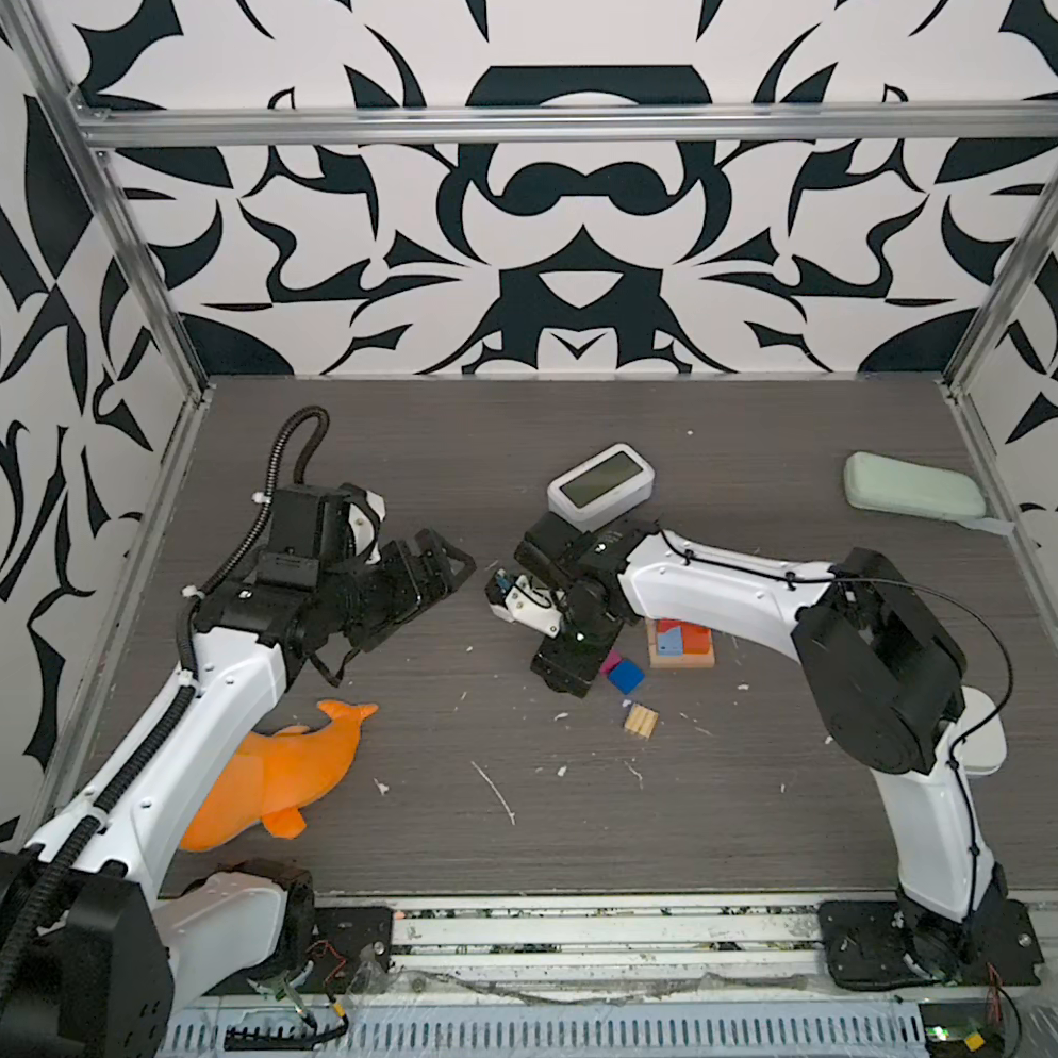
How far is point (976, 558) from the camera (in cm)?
105.3
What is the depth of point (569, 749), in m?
0.88
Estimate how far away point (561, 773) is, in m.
0.86
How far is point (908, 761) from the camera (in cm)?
52.4
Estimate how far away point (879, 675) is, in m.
0.53
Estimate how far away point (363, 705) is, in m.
0.89
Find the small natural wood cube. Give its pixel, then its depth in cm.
(640, 721), 88.3 cm
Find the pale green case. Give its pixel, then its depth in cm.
(892, 482), 108.3 cm
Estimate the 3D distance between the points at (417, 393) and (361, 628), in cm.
62.7
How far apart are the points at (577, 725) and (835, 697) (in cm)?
41.2
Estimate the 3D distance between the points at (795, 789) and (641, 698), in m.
0.18
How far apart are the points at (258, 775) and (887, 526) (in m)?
0.82
